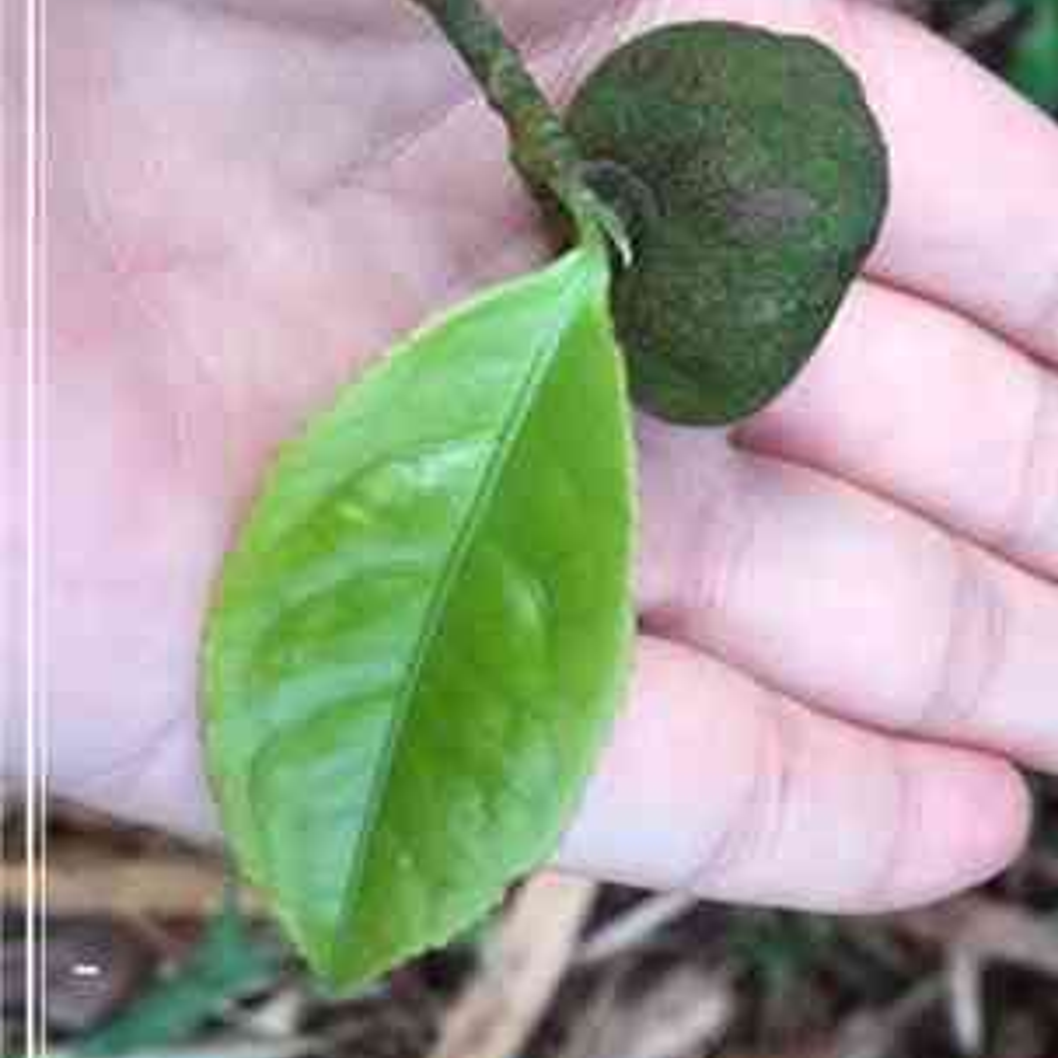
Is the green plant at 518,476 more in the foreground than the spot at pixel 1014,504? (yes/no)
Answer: yes
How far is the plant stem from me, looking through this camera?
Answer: 35 centimetres
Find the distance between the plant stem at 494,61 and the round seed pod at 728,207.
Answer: 3 centimetres
